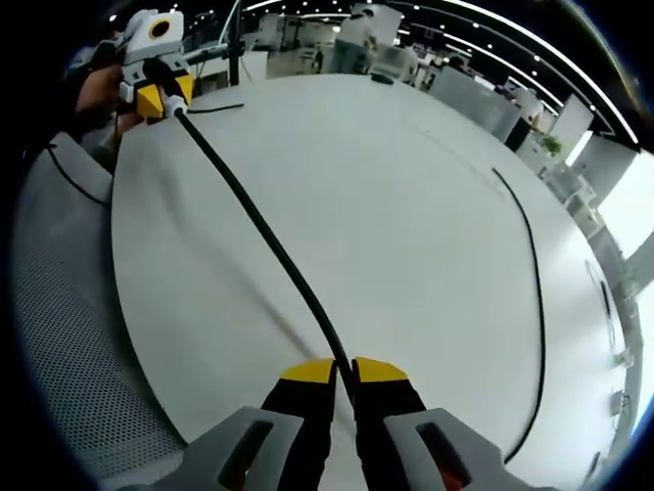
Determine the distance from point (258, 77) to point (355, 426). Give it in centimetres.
227.6
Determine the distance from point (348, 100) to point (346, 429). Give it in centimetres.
61.0
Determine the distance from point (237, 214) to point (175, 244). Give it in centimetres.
7.0
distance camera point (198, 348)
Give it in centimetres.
12.5
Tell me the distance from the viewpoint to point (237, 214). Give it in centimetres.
19.6
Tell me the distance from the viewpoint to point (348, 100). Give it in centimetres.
44.9
